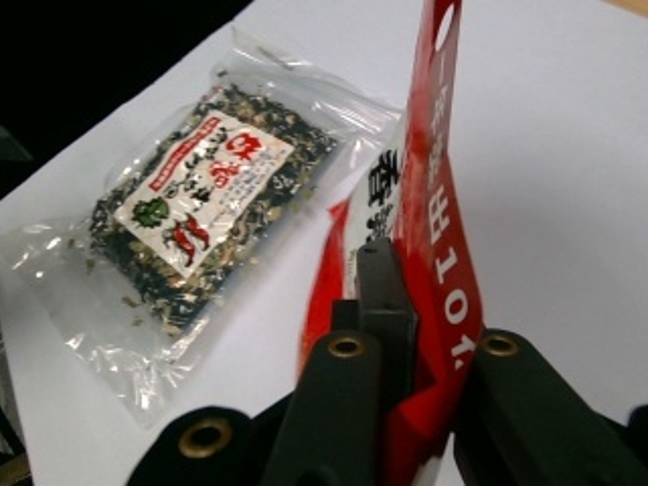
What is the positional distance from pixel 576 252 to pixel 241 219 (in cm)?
21.3

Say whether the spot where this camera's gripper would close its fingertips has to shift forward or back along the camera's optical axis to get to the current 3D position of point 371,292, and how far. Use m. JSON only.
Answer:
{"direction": "back", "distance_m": 0.027}

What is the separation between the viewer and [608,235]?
22.7cm

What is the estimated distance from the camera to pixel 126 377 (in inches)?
11.92

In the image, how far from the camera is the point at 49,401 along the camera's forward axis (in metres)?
0.32

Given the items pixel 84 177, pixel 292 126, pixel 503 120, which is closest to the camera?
pixel 503 120

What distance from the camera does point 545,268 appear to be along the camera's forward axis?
232mm

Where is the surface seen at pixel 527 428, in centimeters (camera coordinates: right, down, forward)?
(2.6, 2.3, 5.3)

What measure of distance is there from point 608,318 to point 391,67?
0.24 metres

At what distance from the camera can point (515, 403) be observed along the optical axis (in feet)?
0.19

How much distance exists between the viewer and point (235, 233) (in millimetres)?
310

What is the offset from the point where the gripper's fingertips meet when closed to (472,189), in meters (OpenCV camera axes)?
(0.076, -0.042, 0.158)

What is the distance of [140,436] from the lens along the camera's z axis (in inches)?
11.16

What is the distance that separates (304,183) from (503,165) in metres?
0.13

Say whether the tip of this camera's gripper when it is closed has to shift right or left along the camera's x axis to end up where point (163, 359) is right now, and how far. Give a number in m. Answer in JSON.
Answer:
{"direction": "left", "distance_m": 0.122}

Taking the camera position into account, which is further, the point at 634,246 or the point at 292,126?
the point at 292,126

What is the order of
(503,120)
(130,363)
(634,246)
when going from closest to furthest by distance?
(634,246) < (503,120) < (130,363)

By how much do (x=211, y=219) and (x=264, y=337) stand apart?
0.10 meters

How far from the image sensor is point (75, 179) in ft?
1.39

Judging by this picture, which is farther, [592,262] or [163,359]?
[163,359]

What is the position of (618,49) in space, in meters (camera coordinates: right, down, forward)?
(0.195, -0.128, 0.274)

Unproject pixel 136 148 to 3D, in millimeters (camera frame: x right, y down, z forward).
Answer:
(-160, -81, 391)

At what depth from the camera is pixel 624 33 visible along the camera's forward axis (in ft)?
0.91

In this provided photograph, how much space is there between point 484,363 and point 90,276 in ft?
1.15

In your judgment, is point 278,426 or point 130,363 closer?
point 278,426

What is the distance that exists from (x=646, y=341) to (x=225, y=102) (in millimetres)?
341

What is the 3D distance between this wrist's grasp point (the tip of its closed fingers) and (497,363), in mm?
46
